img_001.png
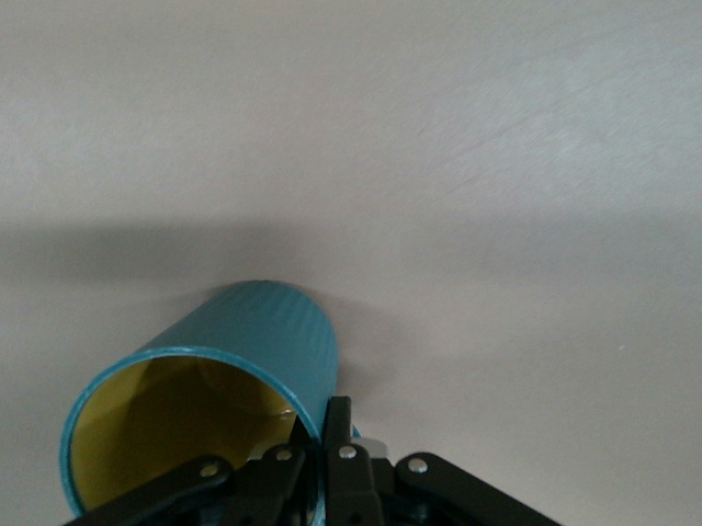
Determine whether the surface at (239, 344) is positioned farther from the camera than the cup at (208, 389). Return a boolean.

False

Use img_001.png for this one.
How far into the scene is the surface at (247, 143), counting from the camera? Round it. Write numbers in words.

Twenty centimetres.

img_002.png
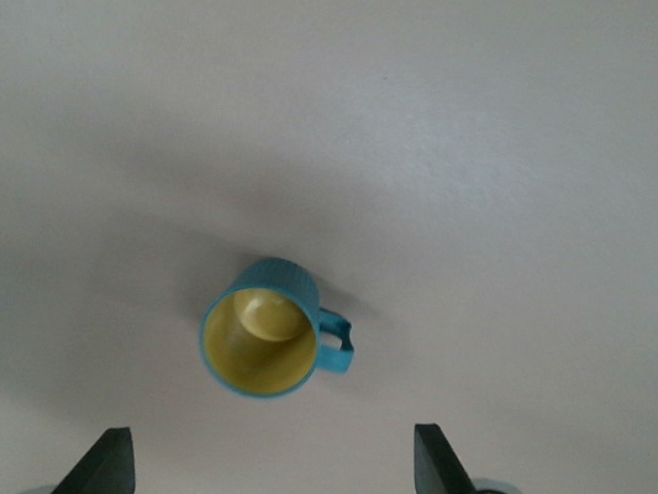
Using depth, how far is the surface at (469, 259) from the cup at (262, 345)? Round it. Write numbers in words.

Nineteen centimetres.

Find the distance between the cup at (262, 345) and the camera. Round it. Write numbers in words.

Forty centimetres.

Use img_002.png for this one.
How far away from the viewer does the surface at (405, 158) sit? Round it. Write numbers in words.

Thirty-eight centimetres.

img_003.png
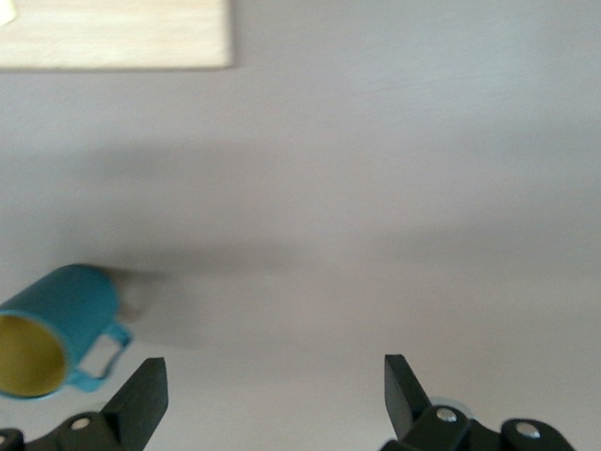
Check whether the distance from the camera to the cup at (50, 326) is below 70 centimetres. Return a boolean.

True

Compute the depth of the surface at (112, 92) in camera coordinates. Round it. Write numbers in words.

Thirty-two centimetres.

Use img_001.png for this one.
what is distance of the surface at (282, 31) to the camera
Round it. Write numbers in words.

Nineteen centimetres.

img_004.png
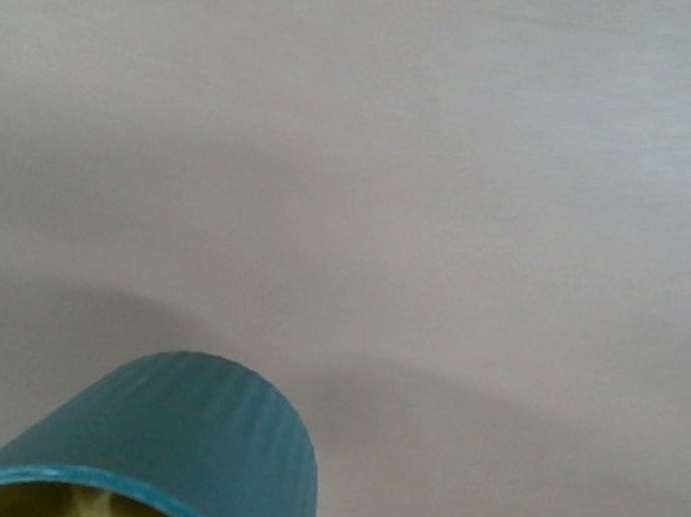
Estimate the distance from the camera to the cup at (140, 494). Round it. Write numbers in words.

Twelve centimetres.

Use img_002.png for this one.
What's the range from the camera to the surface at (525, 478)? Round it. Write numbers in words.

Forty-three centimetres.

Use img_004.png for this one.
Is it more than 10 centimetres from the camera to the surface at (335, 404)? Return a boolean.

True

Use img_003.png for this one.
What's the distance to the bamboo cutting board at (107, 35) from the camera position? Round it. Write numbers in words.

Thirty centimetres.

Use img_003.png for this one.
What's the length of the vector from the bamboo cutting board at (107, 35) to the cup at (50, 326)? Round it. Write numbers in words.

Twenty-three centimetres.

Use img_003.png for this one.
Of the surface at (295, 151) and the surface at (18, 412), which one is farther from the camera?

The surface at (18, 412).

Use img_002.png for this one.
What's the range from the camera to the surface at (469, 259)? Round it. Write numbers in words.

Forty centimetres.

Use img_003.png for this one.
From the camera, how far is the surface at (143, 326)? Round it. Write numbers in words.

Thirty-eight centimetres.

